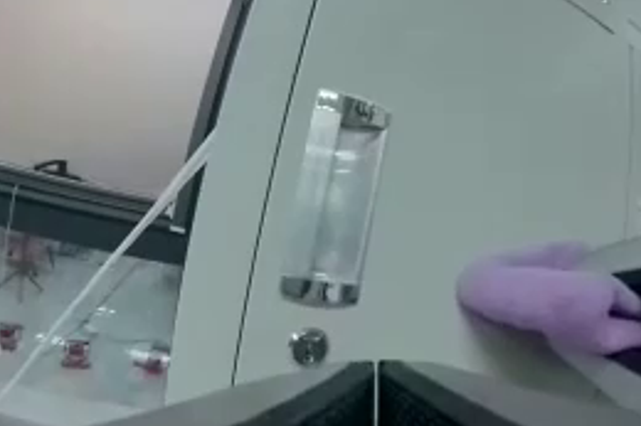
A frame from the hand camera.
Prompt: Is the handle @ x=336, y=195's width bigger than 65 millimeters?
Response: No.

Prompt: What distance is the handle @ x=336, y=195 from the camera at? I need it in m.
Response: 0.186 meters.

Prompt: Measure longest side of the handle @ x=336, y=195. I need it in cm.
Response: 10.9 centimeters.

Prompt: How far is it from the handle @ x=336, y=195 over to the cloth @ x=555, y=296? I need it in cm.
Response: 11.7 centimeters.

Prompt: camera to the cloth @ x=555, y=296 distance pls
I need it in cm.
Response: 16.0 centimeters.

